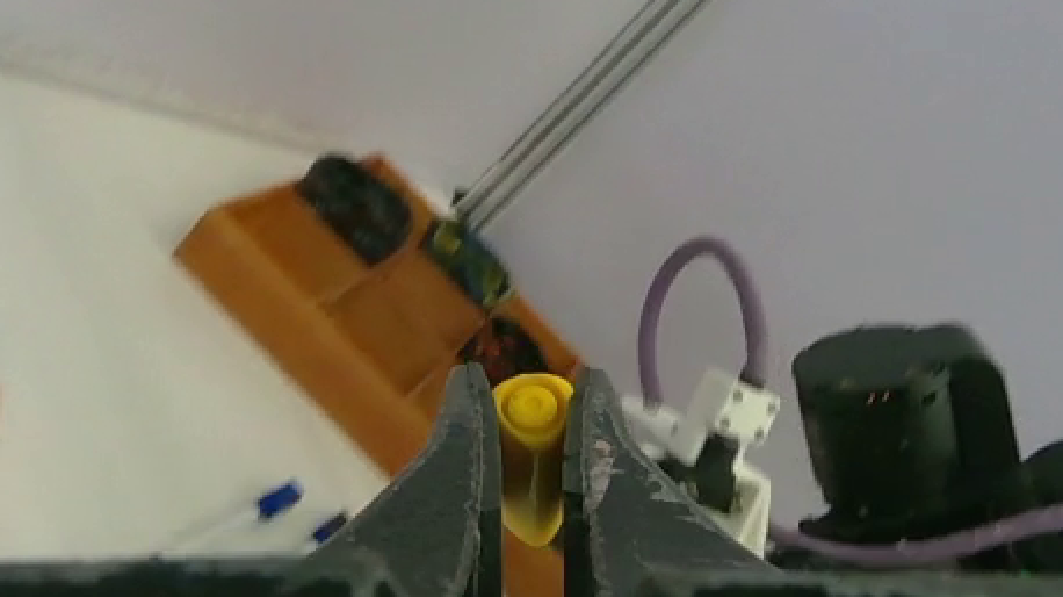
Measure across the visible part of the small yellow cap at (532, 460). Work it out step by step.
Physical span ≈ 2.6 cm
Edges: (532, 375), (532, 547)
Apparent span = 547 − 375 = 172 px
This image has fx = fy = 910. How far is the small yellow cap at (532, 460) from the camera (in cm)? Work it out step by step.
Depth = focal length × physical span / apparent span = 910 × 2.6 / 172 = 13.8 cm
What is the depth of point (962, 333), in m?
0.32
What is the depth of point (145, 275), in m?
0.55
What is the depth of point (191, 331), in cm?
54.5
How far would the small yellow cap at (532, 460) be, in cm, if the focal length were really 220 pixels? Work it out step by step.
Depth = focal length × physical span / apparent span = 220 × 2.6 / 172 = 3.3 cm
